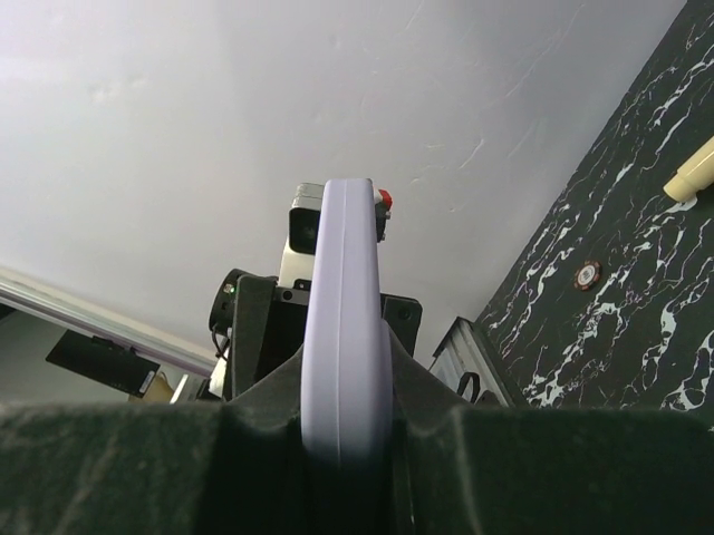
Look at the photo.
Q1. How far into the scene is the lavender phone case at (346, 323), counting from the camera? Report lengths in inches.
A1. ~2.6 inches

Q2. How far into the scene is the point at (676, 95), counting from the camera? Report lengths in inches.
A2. ~20.9 inches

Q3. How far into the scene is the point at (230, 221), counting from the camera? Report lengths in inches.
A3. ~29.8 inches

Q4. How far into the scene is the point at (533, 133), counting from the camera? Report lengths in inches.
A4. ~27.6 inches

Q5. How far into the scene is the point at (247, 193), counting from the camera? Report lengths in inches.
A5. ~29.1 inches

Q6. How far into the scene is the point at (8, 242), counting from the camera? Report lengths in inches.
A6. ~30.3 inches

